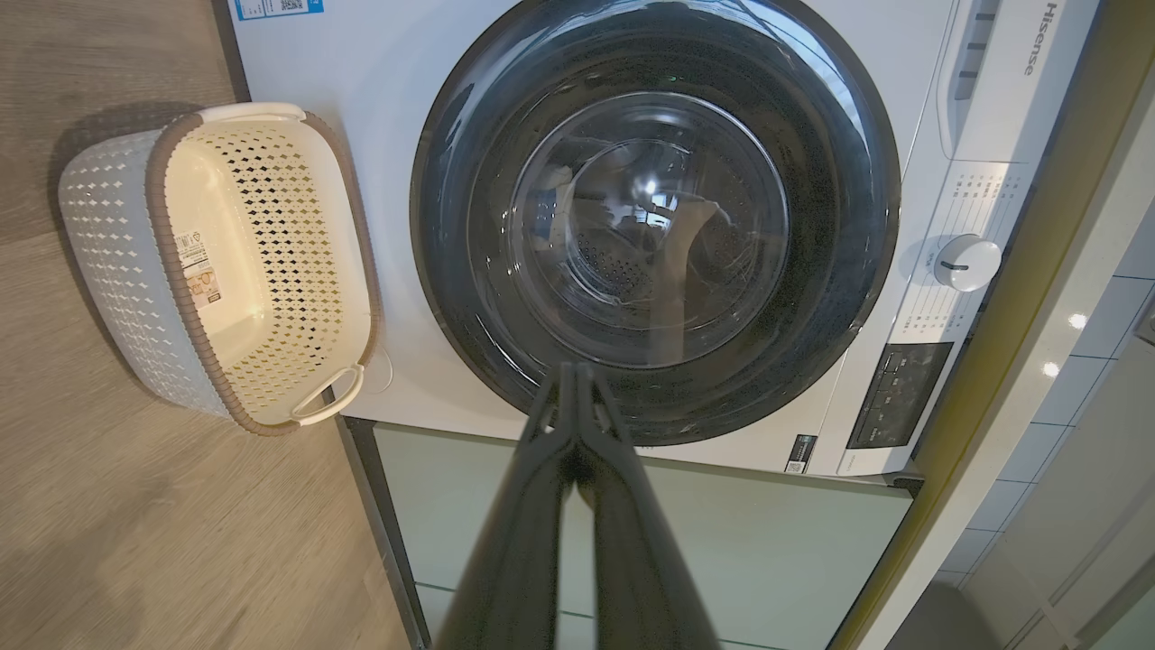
Query: Based on this photo, what's the distance between the white dial located at (968, 260) and the basket located at (210, 204)?
A: 175 mm
B: 83 mm
C: 368 mm
D: 776 mm
Result: D
Query: For a two-finger grasp, how wide is the white dial?
A: 80 mm
B: 40 mm
C: 57 mm
Result: C
Query: depth check: the basket vs the white dial, which is farther
A: the white dial
B: the basket
Result: B
